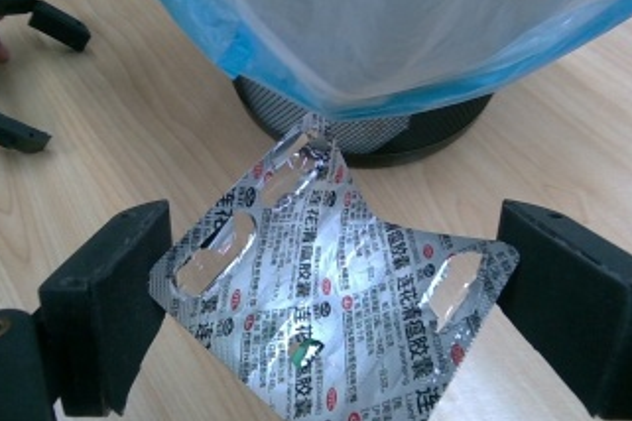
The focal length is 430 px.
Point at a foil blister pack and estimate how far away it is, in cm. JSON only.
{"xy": [337, 301], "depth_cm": 8.7}
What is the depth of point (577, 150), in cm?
27.4
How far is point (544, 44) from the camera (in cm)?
17.1
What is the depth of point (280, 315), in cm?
8.6
